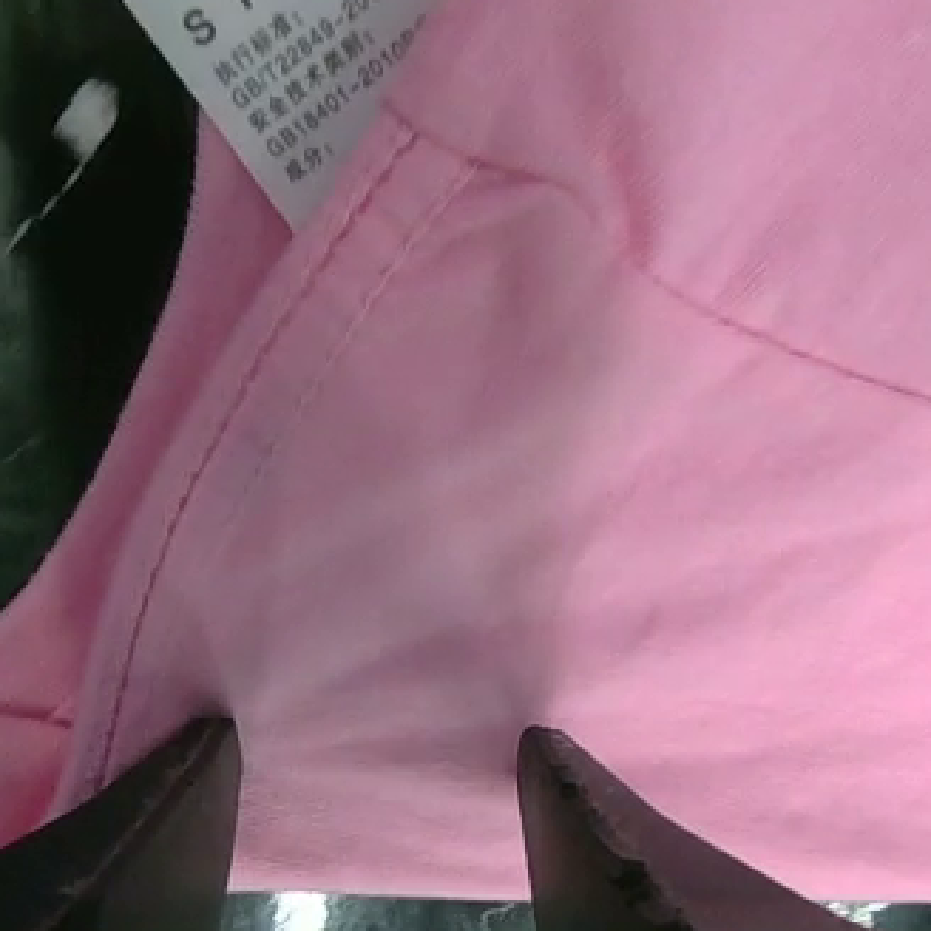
Q: Suppose a robot drags the pink cloth near <756, 393> a little to the left. Relative to the image, is that toward the centre or away from the centre?
A: toward the centre
Q: Where would you grab the pink cloth near <756, 393>, its right or left side, to pull it in toward the middle of the image?
A: left
